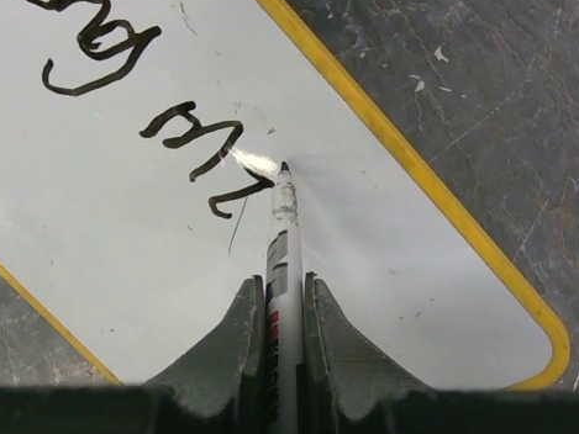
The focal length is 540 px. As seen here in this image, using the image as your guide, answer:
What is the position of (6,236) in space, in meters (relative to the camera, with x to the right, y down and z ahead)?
(-0.142, 0.010, 0.267)

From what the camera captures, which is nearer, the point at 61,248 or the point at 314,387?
the point at 314,387

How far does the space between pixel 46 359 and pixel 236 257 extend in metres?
0.16

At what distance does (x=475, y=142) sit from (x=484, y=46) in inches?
2.51

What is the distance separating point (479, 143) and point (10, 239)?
28.3 centimetres

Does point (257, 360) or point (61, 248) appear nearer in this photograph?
point (257, 360)

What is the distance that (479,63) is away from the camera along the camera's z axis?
0.35m

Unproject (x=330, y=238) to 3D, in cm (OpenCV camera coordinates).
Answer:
(1.5, 0.8, 20.0)

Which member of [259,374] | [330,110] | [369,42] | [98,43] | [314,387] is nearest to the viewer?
[314,387]

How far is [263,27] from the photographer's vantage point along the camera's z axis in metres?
0.17

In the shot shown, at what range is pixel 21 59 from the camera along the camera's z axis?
21.3 centimetres

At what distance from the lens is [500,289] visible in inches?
7.28

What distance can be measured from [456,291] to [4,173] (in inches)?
8.06

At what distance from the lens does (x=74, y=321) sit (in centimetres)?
28.0

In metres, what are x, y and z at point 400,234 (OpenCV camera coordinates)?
(0.039, 0.006, 0.189)

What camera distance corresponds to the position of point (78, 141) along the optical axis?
0.22 m

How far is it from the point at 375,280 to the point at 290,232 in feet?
0.19

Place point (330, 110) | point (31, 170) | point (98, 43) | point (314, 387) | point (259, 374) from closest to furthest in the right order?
point (314, 387), point (259, 374), point (330, 110), point (98, 43), point (31, 170)

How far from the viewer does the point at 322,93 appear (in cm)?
17.5

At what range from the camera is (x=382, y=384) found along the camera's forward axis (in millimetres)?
77

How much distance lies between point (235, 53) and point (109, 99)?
58mm

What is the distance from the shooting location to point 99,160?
223 mm

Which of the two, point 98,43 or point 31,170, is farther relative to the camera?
point 31,170
